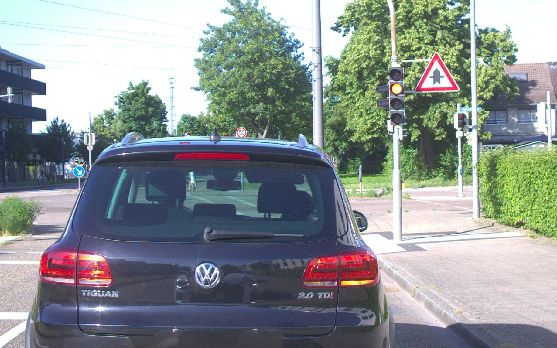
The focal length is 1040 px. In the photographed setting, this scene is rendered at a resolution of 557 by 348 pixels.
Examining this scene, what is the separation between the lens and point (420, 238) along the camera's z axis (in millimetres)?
20152

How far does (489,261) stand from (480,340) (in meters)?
6.28

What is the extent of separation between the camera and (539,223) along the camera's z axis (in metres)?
19.4

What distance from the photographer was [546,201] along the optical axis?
61.1 feet

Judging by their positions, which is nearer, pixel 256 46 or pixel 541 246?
pixel 541 246

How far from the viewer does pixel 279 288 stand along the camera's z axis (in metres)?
4.67

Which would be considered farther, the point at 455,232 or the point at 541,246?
the point at 455,232

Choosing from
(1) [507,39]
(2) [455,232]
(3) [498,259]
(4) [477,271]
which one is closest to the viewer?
(4) [477,271]

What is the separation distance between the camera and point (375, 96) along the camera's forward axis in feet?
164

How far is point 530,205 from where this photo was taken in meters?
19.8

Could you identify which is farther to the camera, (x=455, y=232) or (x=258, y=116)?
(x=258, y=116)

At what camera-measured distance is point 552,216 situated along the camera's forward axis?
18.4 meters

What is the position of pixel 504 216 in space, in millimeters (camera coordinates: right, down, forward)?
(4812, 890, 22140)

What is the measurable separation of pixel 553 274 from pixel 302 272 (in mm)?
8967

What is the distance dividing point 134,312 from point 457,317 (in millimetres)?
5627

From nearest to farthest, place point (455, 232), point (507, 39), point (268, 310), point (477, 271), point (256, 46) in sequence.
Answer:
point (268, 310) → point (477, 271) → point (455, 232) → point (507, 39) → point (256, 46)

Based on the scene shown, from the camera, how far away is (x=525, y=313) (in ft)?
32.6

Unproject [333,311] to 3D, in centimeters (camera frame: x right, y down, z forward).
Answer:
(25, 62, 468)

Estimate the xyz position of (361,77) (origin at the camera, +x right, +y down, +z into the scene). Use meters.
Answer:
(4.11, -4.76, 51.59)

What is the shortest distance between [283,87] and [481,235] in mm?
48060

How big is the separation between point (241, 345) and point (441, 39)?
48.5 m

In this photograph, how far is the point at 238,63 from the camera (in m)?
66.6

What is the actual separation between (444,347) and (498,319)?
92 cm
